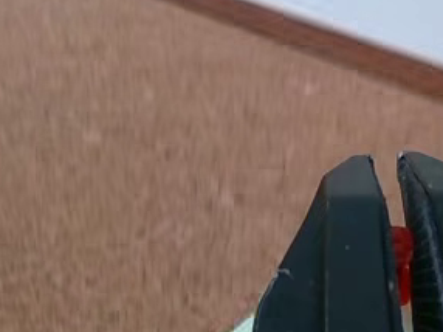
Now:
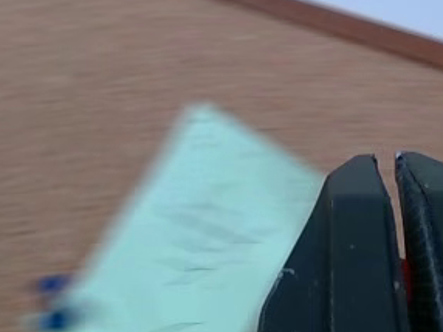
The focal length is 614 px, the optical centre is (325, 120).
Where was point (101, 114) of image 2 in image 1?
[136, 178]
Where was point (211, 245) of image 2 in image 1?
out of view
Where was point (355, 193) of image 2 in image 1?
on the gripper
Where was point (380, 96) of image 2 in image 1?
out of view
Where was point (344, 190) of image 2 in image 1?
on the gripper
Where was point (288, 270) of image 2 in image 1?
on the gripper
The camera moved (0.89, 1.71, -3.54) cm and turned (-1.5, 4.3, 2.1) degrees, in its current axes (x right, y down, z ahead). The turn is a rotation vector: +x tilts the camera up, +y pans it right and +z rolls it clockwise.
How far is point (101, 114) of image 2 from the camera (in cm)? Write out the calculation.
Match in image 1: (136, 178)
Lens distortion: small
Corrected for the turn = (136, 178) rotated by (1.5, -4.3, -2.1) degrees = (87, 171)
Parallax in y = 171 - 114 = 57 px
Pixels from centre = 171 - 120 = 51 px
Depth = (focal length * move down - pixels from centre * move ahead) / parallax = (614 * 1.71 - 51 * (-3.54)) / 57 = (1049.94 - (-180.54)) / 57 = 1230.48 / 57 = 21.6 cm
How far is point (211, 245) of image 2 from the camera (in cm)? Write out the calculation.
Match in image 1: out of view, so can't triangulate
Estimated depth ~ 17.2 cm
